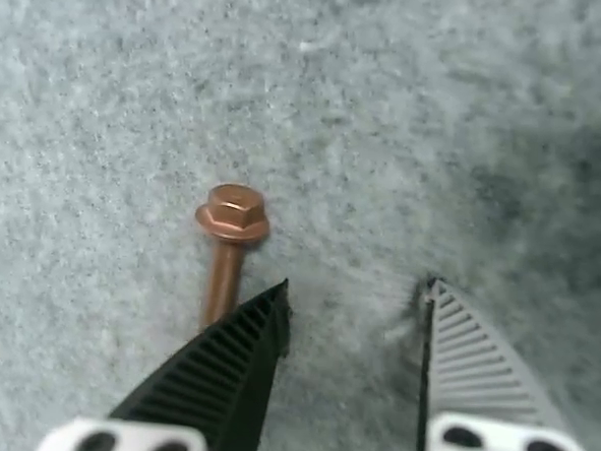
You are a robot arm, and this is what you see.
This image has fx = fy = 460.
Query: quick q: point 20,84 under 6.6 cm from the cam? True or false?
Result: false
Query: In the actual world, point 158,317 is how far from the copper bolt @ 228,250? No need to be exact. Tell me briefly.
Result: Roughly 3 cm.
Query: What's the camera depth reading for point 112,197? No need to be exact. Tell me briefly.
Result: The depth is 12 cm.
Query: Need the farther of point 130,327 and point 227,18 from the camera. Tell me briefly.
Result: It's point 130,327.
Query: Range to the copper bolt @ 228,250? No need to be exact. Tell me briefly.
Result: It's about 11 cm away.
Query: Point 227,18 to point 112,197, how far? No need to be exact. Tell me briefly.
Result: It comes to 5 cm.
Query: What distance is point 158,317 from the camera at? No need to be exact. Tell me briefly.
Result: 13 cm, roughly.
